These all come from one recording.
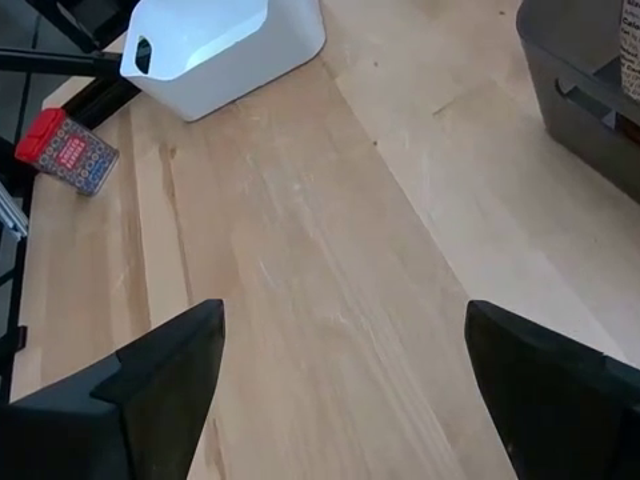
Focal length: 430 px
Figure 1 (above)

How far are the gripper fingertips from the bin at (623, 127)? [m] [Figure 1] 0.174 metres
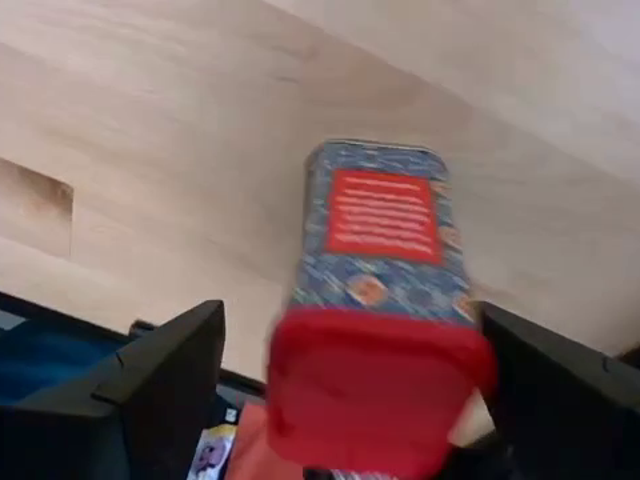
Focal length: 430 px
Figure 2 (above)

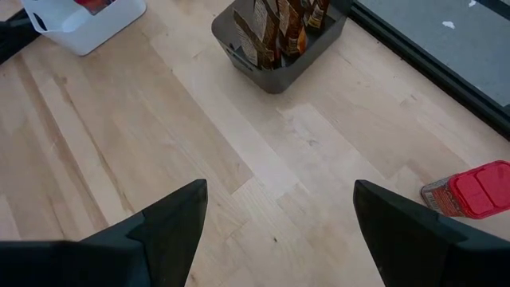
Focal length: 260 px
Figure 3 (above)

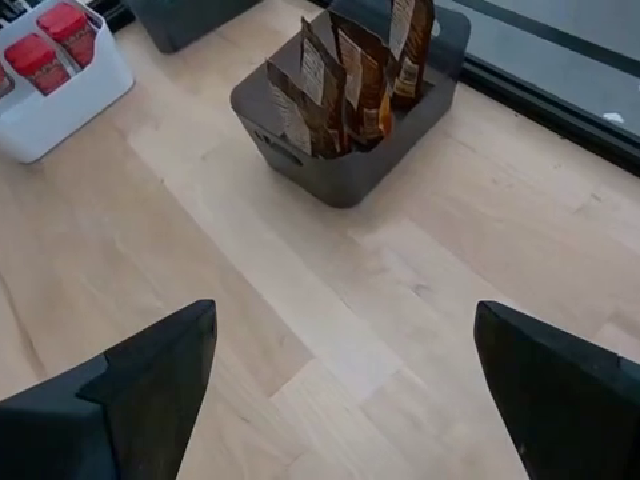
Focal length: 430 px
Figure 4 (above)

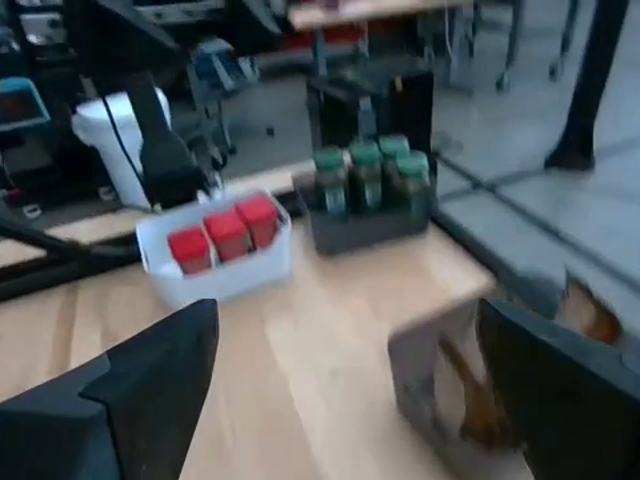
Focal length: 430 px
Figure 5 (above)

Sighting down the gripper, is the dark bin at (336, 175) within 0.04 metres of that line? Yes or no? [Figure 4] yes
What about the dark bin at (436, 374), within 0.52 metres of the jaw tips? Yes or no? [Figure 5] yes
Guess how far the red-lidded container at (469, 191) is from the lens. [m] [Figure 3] 0.268 metres
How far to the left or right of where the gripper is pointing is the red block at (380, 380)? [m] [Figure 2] right by 0.006 metres
